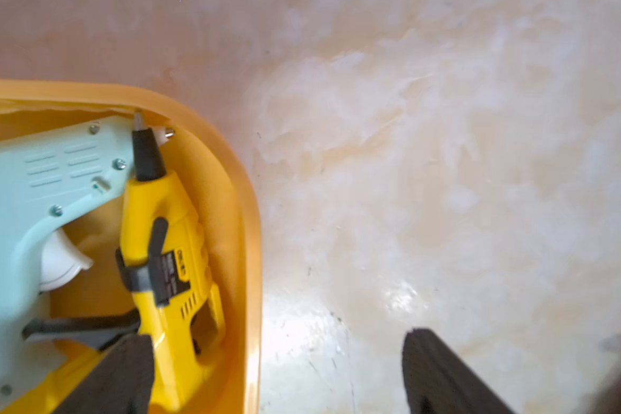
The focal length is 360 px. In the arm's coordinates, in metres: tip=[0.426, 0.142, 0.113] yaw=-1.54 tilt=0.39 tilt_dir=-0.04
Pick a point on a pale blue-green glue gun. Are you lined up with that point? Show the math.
Pale blue-green glue gun: pixel (19, 197)
Spot straight below the gripper: (269, 242)
Gap right in the image ≈ -0.109 m
Gap up in the image ≈ 0.029 m
Image right, in the arm's axes = (cos(yaw), sin(yaw)) = (cos(-1.54), sin(-1.54)) = (0.031, -1.000)
Image up, in the arm's axes = (-sin(yaw), cos(yaw)) = (1.000, 0.031)
Move = gap right * image right + gap up * image up = -0.109 * (0.031, -1.000) + 0.029 * (1.000, 0.031) = (0.026, 0.110) m
Goal = tip + move = (0.426, 0.142) + (0.026, 0.110) = (0.452, 0.252) m
Distance to move = sqrt(0.026^2 + 0.110^2) = 0.113 m
Lined up (within 0.02 m)? 0.113 >= 0.02, so no
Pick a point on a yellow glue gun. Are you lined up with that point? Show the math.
Yellow glue gun: pixel (180, 202)
Spot straight below the gripper: (269, 242)
Gap right in the image ≈ -0.040 m
Gap up in the image ≈ 0.027 m
Image right, in the arm's axes = (cos(yaw), sin(yaw)) = (cos(-1.54), sin(-1.54)) = (0.031, -1.000)
Image up, in the arm's axes = (-sin(yaw), cos(yaw)) = (1.000, 0.031)
Move = gap right * image right + gap up * image up = -0.040 * (0.031, -1.000) + 0.027 * (1.000, 0.031) = (0.026, 0.041) m
Goal = tip + move = (0.426, 0.142) + (0.026, 0.041) = (0.452, 0.183) m
Distance to move = sqrt(0.026^2 + 0.041^2) = 0.049 m
Lined up (within 0.02 m)? 0.049 >= 0.02, so no
